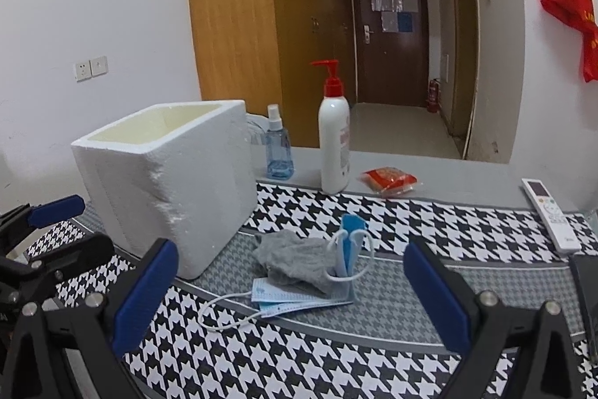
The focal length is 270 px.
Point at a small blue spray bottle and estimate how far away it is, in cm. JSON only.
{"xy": [281, 167], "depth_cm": 47.1}
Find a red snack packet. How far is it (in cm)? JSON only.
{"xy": [389, 182], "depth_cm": 39.4}
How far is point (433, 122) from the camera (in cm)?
292.0
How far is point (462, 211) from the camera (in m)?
0.337
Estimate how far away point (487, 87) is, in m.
1.379
